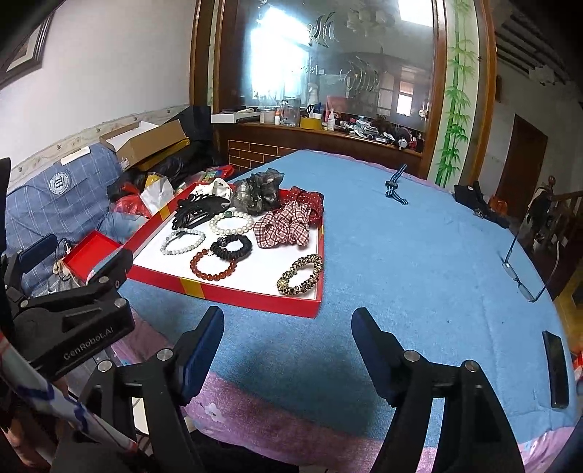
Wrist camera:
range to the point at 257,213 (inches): 14.9
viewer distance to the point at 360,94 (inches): 35.5
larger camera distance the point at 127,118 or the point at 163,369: point at 127,118
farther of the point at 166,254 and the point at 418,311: point at 166,254
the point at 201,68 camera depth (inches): 43.3
